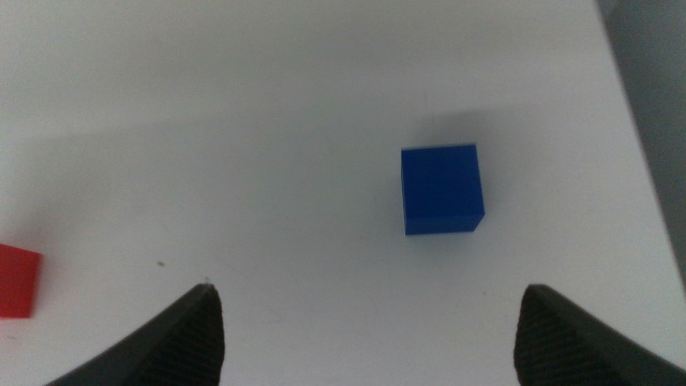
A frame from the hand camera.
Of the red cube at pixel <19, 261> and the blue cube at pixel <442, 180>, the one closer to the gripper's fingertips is the blue cube.
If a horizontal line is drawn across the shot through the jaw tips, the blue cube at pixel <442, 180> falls above it.
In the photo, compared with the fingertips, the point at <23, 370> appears lower.
